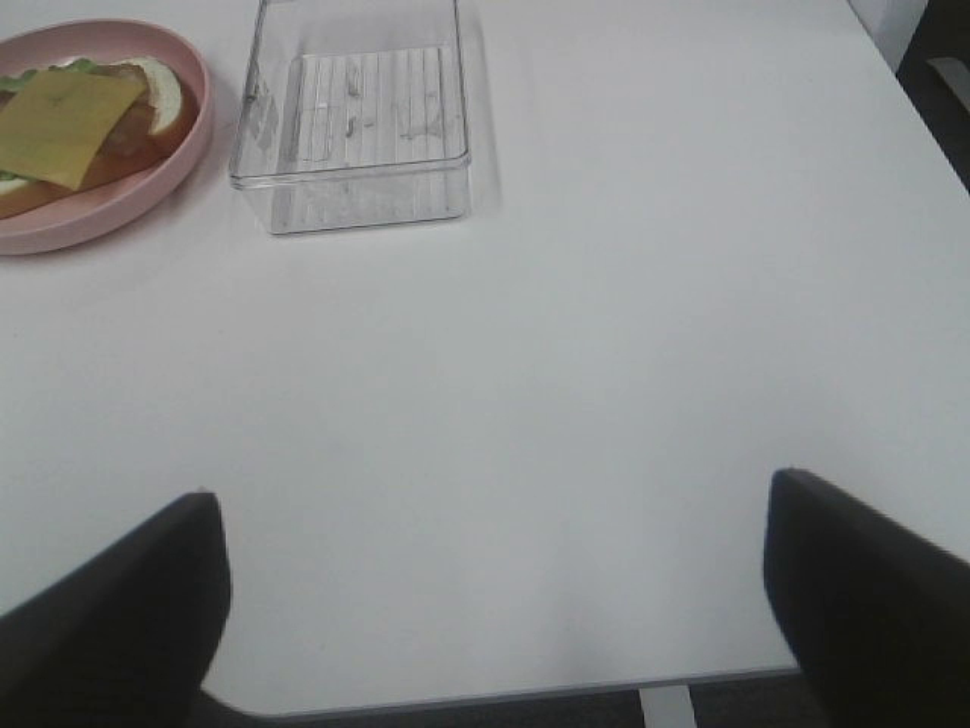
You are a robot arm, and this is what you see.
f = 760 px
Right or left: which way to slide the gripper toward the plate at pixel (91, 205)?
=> left
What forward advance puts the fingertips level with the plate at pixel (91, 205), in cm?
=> 37.0 cm
